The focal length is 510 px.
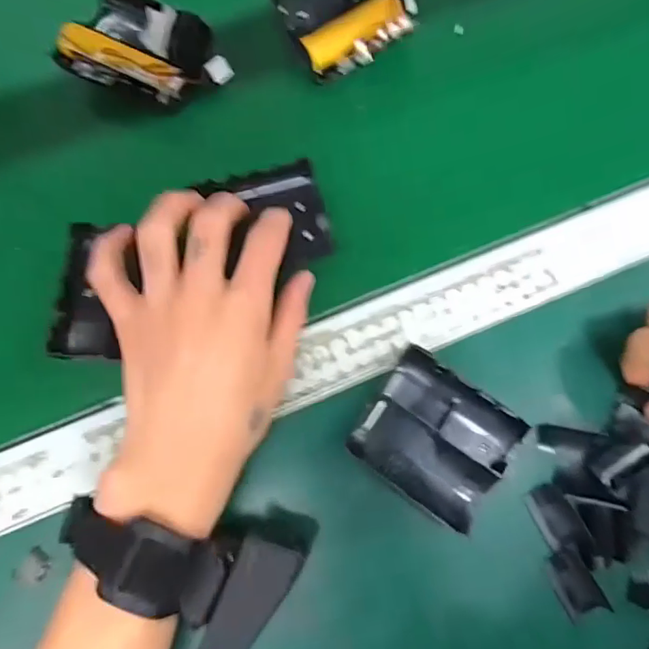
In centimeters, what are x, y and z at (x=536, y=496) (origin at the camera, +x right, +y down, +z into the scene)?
(11.7, 9.5, 28.1)

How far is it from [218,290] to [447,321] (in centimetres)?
13.8

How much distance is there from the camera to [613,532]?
0.28 meters

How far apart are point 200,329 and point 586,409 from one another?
22.9cm

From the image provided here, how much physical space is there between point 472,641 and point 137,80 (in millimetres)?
394

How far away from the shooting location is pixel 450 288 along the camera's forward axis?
311 millimetres

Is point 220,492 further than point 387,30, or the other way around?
point 387,30

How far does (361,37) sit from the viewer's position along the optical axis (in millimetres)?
328

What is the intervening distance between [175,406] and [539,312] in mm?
236

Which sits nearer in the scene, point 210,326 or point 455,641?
point 210,326

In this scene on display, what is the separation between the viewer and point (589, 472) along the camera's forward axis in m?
0.28

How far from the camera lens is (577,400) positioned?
307mm

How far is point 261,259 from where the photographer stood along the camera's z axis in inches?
10.53

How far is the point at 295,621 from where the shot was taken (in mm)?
309

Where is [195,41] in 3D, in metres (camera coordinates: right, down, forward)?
(-0.084, -0.185, 0.329)

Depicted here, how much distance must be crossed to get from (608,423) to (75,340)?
0.31 metres

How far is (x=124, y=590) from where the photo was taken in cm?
22.8

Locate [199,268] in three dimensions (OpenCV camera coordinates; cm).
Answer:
(-6.2, -2.8, 25.9)

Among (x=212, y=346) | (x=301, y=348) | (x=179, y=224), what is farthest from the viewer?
(x=301, y=348)

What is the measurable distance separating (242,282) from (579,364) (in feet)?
0.70

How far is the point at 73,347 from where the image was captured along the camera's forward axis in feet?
0.98

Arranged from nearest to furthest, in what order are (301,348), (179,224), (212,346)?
(212,346), (179,224), (301,348)

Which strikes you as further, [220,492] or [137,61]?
[137,61]
